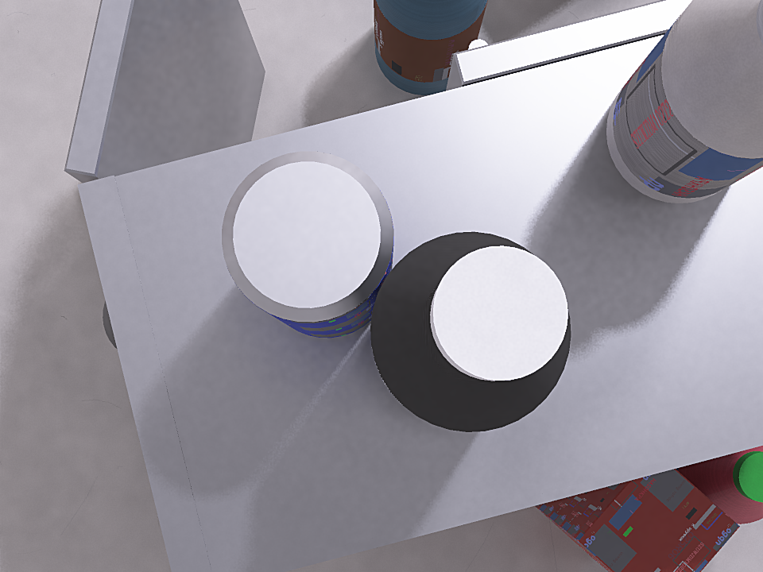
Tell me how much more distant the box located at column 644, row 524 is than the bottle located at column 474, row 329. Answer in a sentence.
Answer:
Relative to the camera, the box located at column 644, row 524 is deeper than the bottle located at column 474, row 329 by 41.8 centimetres.
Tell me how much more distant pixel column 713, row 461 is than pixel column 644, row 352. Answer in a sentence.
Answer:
Relative to the camera, pixel column 713, row 461 is deeper than pixel column 644, row 352 by 26.5 centimetres.
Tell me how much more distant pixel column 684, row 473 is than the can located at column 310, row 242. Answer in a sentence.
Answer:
Relative to the camera, pixel column 684, row 473 is deeper than the can located at column 310, row 242 by 41.6 centimetres.
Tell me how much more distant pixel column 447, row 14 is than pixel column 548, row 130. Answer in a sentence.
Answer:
Relative to the camera, pixel column 447, row 14 is deeper than pixel column 548, row 130 by 23.2 centimetres.
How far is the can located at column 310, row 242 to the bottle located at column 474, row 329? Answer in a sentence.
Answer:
Between the can located at column 310, row 242 and the bottle located at column 474, row 329, the distance is 11.0 centimetres.
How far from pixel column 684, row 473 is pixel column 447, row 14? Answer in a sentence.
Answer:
The distance from pixel column 447, row 14 to pixel column 684, row 473 is 33.0 centimetres.
